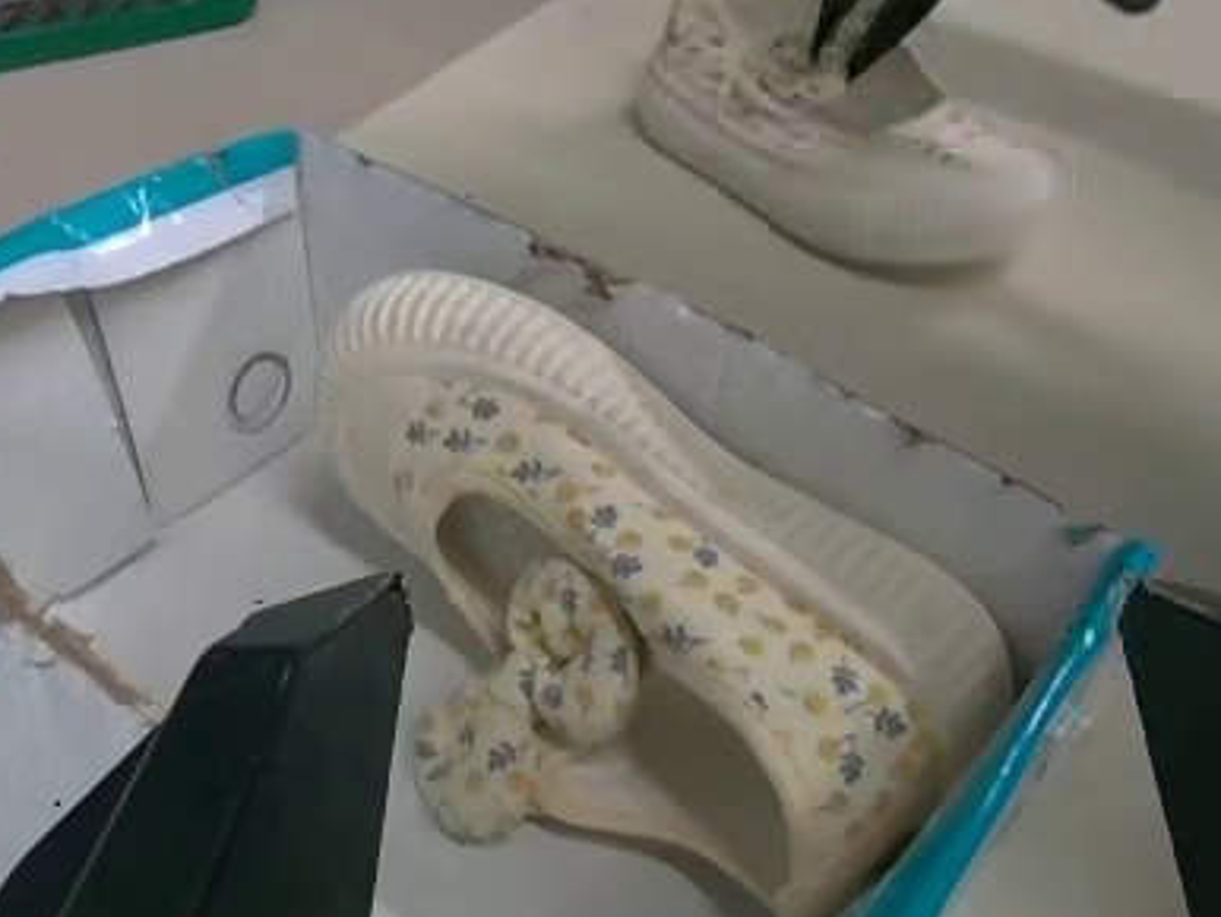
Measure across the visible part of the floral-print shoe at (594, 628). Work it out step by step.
Actual size ≈ 9.4 cm
Opposite edges: (458, 832), (717, 446)
Apparent size = √((717 − 458)² + (832 − 446)²) = 465 px
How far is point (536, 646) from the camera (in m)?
0.255
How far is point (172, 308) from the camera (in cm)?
28.1
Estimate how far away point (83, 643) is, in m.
0.180
